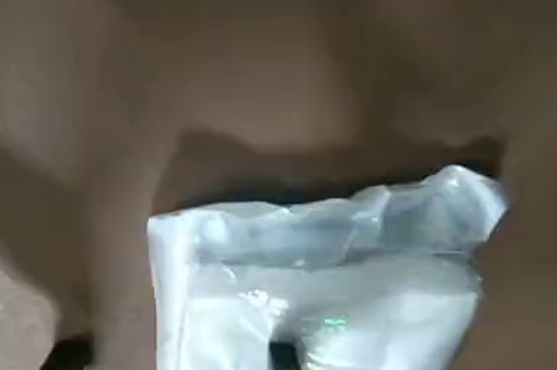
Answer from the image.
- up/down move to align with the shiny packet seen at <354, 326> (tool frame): Up 1.5 centimetres.
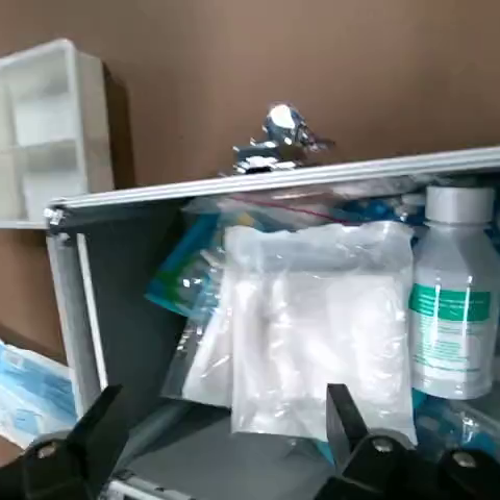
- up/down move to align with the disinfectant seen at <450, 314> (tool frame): Up 2.3 centimetres.
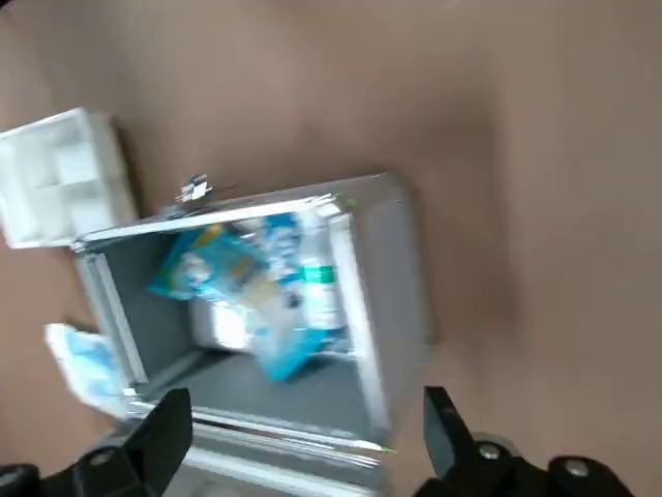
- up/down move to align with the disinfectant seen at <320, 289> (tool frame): Up 0.8 centimetres.
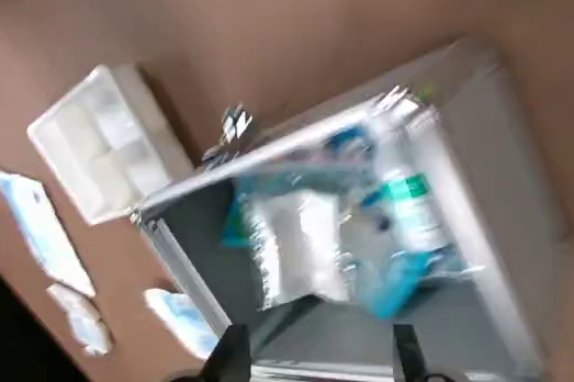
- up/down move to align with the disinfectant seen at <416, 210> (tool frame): Up 3.0 centimetres.
